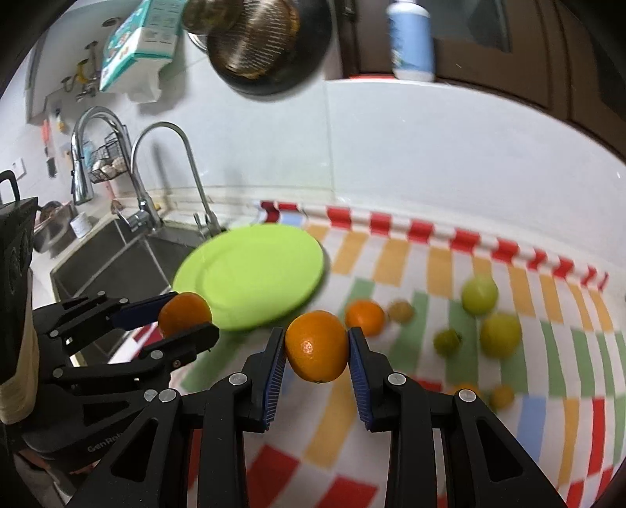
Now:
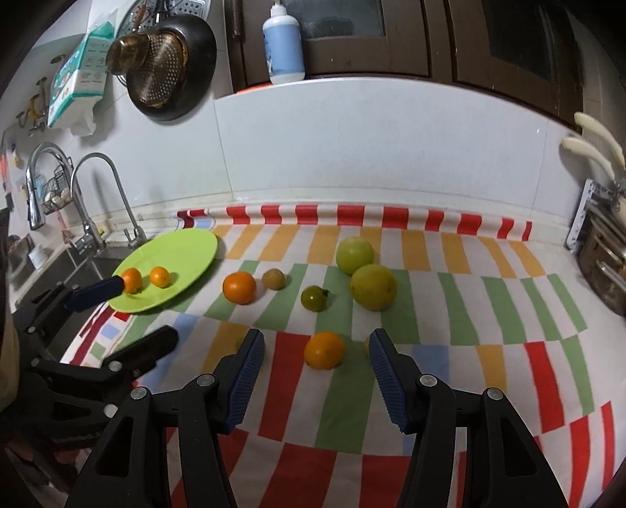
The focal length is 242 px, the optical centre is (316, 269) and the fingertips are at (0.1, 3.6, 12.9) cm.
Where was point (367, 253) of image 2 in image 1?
[494, 296]
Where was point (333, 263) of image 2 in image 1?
[455, 298]
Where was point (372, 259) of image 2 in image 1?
[495, 302]
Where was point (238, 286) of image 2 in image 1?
[371, 321]
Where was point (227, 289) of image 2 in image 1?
[358, 322]
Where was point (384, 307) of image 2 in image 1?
[505, 355]
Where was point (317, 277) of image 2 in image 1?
[441, 313]
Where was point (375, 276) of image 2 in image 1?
[510, 328]
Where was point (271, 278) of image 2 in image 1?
[402, 312]
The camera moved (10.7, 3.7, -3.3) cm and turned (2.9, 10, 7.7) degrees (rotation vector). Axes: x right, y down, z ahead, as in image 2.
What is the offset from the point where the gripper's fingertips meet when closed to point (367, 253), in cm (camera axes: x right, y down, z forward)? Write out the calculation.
Match in image 1: (494, 296)
Lens distortion: too large to triangulate
Depth ≈ 28.6 cm
Right of the camera ≈ 6.2 cm
Down from the camera ≈ -1.9 cm
From the fingertips = (right, down, depth) − fingertips = (6.2, -1.9, 28.6) − (0.1, 3.6, 12.9) = (6.1, -5.5, 15.7) cm
If I closed now, would that point be between the fingertips? no
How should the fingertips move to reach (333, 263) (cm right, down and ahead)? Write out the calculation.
Match in image 1: (455, 298)
Lens distortion: too large to triangulate
Depth ≈ 32.7 cm
Right of the camera = (x − centre x) × depth ÷ focal length = (333 − 316) × 32.7 ÷ 242 = 2.3 cm
Down from the camera = (y − centre y) × depth ÷ focal length = (263 − 269) × 32.7 ÷ 242 = -0.8 cm
From the fingertips = (right, down, depth) − fingertips = (2.3, -0.8, 32.7) − (0.1, 3.6, 12.9) = (2.2, -4.4, 19.8) cm
If I closed now, would that point be between the fingertips? no
